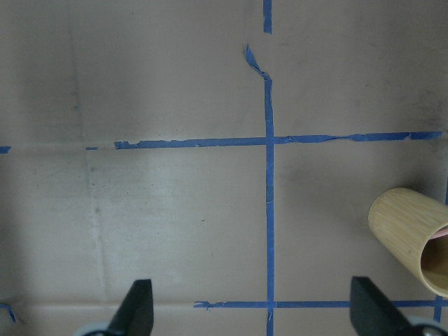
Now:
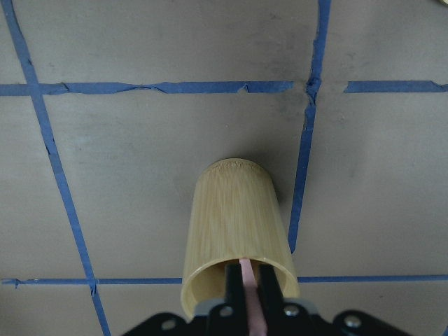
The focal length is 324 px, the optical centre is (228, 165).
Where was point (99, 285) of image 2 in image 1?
[275, 309]
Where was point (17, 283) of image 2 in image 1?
[207, 306]
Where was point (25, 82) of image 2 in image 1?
[265, 136]
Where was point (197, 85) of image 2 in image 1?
[377, 135]
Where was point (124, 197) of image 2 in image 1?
[313, 222]
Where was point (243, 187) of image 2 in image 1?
[425, 198]
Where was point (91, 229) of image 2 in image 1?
[282, 251]
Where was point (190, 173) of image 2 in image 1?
[366, 201]
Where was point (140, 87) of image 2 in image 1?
[339, 137]
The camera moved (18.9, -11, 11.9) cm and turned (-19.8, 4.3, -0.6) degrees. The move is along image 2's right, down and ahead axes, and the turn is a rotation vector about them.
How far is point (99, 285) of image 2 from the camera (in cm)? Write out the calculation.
Match in image 1: (275, 309)
Lens distortion: small
Corrected for the turn = (275, 309) rotated by (19.8, -4.3, 0.6) degrees = (246, 188)
Shift in x = 246 - 99 = 147 px
Pixels from centre = 246 - 228 = 18 px
Depth = (focal length * move right - pixels from centre * move ahead) / shift = (324 * 18.9 - 18 * 11.9) / 147 = (6123.6 - 214.2) / 147 = 5909.4 / 147 = 40.2 cm
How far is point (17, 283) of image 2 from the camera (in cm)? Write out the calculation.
Match in image 1: (207, 306)
Lens distortion: small
Corrected for the turn = (207, 306) rotated by (19.8, -4.3, 0.6) degrees = (184, 186)
Shift in x = 184 - 17 = 167 px
Pixels from centre = 184 - 228 = -44 px
Depth = (focal length * move right - pixels from centre * move ahead) / shift = (324 * 18.9 - (-44) * 11.9) / 167 = (6123.6 - (-523.6)) / 167 = 6647.2 / 167 = 39.8 cm
